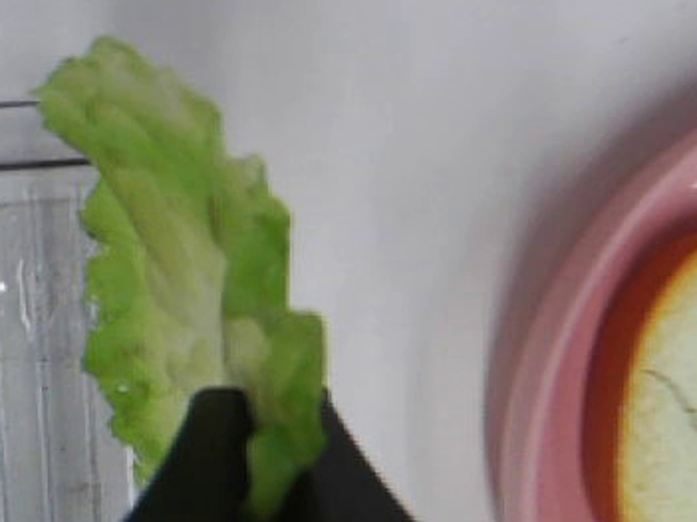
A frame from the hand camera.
Input: depth of point (419, 124)
Output: About 0.259 m.
Input: What depth does the camera see point (429, 151) at?
Output: About 0.261 m.
Input: Can you tell how far point (398, 78) is from the camera?
Output: About 0.255 m.
Input: From the camera, how far is point (519, 74)?
Output: About 0.264 m.
Input: What depth does the camera see point (572, 80) at?
Output: About 0.269 m.
Input: How far off is point (632, 356) from whoever took this picture?
Output: About 0.265 m.
